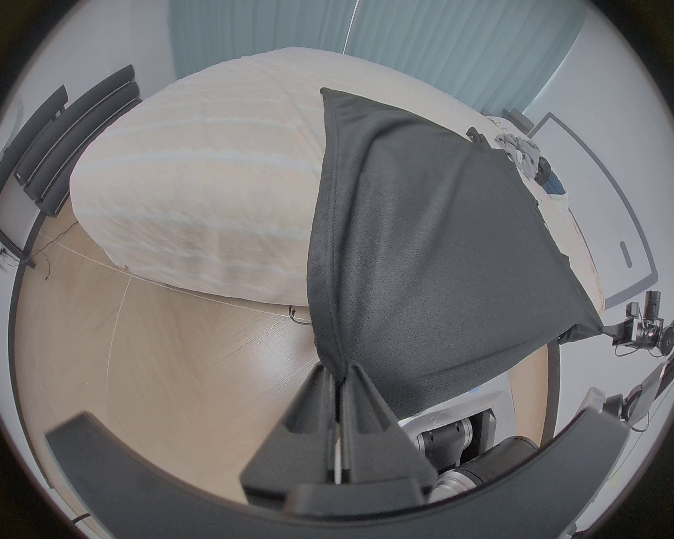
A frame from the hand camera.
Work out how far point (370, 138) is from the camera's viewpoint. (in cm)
19
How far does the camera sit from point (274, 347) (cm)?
47
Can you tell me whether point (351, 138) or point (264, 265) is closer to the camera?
point (351, 138)
